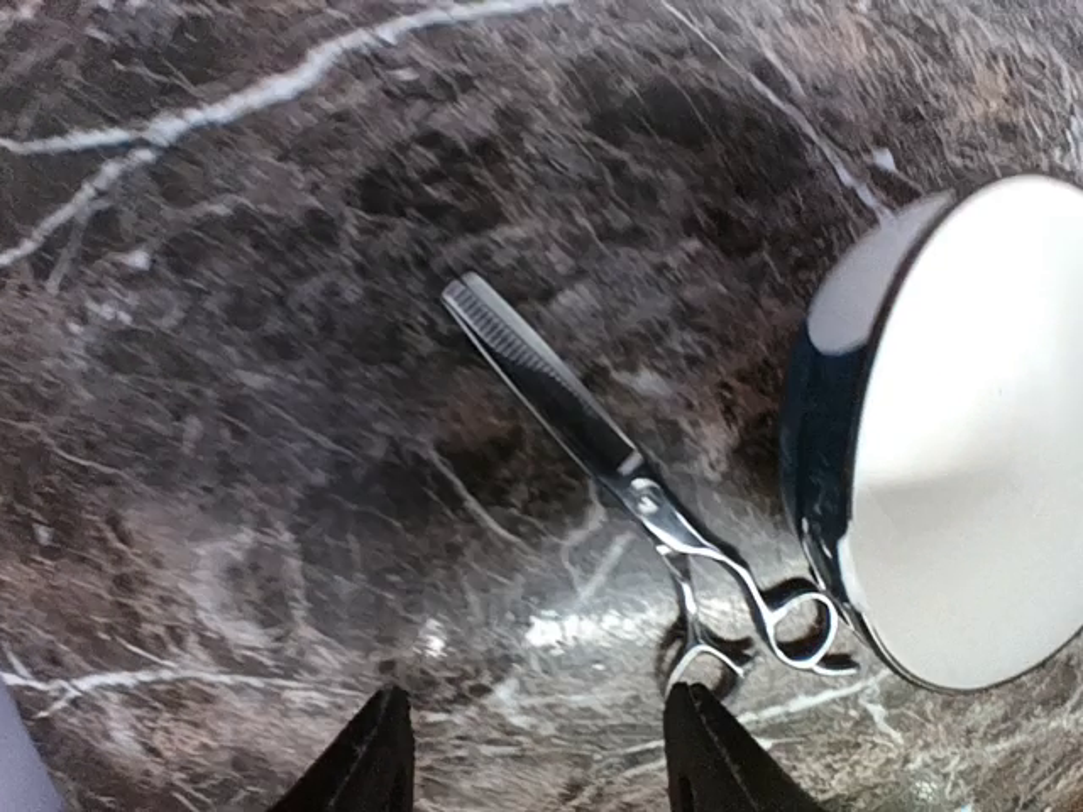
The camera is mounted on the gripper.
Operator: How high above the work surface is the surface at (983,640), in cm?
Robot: About 6 centimeters
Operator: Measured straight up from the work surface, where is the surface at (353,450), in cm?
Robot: About 0 centimeters
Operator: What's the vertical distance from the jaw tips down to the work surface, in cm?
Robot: About 7 centimeters
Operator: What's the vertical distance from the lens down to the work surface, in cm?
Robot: About 15 centimeters
